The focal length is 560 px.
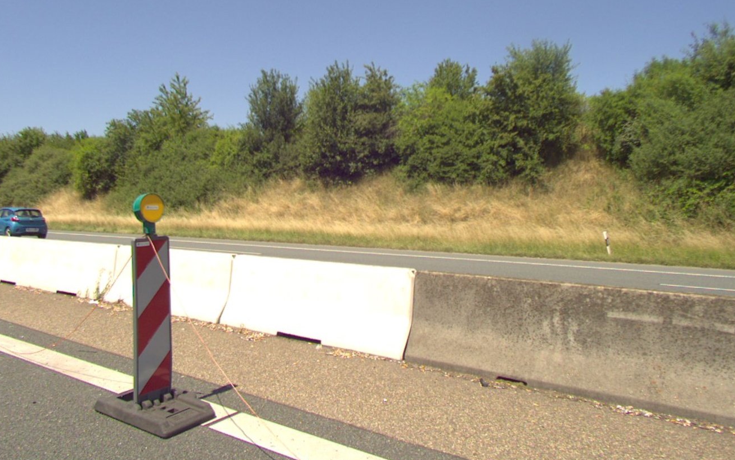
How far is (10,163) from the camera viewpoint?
199ft

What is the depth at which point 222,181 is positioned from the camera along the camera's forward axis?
3845 centimetres

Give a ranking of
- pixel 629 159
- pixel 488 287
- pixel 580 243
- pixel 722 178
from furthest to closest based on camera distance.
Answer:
1. pixel 629 159
2. pixel 722 178
3. pixel 580 243
4. pixel 488 287

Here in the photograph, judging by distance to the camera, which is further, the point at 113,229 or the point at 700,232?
the point at 113,229

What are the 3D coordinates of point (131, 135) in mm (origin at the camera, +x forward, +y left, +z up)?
(48249, 21064, 8214)

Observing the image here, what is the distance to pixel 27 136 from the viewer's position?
60.0m

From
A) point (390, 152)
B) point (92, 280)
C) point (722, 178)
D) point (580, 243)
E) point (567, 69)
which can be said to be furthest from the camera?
point (390, 152)

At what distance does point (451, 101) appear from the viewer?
36.0 meters

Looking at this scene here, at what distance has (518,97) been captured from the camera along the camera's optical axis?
2986 centimetres

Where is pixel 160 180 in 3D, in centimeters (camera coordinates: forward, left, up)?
(4137, 1578, 365)

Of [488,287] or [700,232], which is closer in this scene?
[488,287]

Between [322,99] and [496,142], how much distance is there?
37.4ft

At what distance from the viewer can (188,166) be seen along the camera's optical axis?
4154 cm

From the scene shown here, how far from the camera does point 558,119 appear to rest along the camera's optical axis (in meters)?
29.5

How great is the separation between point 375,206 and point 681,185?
1468 cm

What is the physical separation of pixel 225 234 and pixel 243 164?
10.5m

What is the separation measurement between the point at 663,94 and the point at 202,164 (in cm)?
2939

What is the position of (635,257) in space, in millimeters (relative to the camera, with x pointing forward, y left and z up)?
(19531, -8809, -839)

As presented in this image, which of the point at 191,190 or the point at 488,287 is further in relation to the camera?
the point at 191,190

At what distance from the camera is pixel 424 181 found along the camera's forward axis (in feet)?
106

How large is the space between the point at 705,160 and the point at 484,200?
9775 millimetres

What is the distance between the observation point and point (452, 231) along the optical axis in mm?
27054

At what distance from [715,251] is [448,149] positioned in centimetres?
1464
